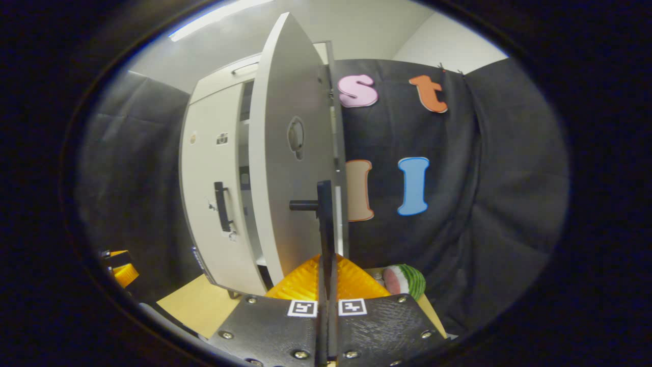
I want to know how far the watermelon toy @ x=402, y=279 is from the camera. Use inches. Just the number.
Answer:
16.2
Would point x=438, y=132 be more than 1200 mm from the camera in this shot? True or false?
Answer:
False
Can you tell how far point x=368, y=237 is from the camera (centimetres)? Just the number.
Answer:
75.1
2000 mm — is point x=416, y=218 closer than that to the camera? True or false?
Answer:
True
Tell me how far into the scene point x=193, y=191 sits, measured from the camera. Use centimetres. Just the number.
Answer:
38.0
